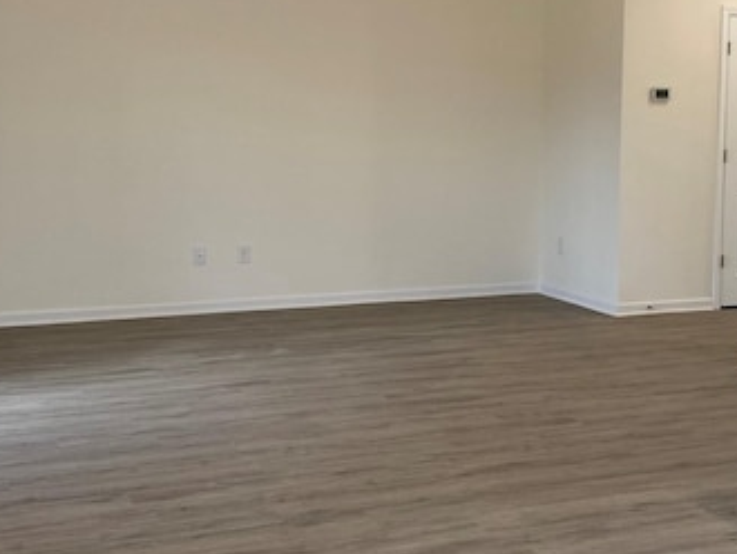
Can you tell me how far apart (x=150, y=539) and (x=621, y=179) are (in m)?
4.64

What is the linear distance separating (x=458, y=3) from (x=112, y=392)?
158 inches

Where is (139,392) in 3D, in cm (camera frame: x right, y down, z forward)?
(-111, 56, 566)

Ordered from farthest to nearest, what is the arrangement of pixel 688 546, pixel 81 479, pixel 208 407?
pixel 208 407
pixel 81 479
pixel 688 546

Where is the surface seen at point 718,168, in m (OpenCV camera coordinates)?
(2.39, -0.74, 7.69)

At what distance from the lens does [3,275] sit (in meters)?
7.34

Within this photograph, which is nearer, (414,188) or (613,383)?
(613,383)

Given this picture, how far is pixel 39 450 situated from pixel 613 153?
434 centimetres

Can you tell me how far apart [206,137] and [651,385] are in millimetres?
3511

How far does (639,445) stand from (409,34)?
167 inches

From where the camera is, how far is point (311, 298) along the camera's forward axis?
806 cm

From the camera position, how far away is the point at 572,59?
7.96 meters

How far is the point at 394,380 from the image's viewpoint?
5.86 metres

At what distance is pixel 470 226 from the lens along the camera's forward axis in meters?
8.40

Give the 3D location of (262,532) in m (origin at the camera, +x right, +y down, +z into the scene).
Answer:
(-0.34, 0.84, 3.78)

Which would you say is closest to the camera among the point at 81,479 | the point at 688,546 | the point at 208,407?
the point at 688,546

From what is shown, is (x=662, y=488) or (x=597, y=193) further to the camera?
(x=597, y=193)

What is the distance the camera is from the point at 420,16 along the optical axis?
26.5 ft

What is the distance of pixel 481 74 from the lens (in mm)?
8276

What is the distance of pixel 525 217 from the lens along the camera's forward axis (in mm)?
8519

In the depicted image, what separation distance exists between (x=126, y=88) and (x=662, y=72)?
3502 millimetres

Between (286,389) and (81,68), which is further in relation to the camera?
(81,68)

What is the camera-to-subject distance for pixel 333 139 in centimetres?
798
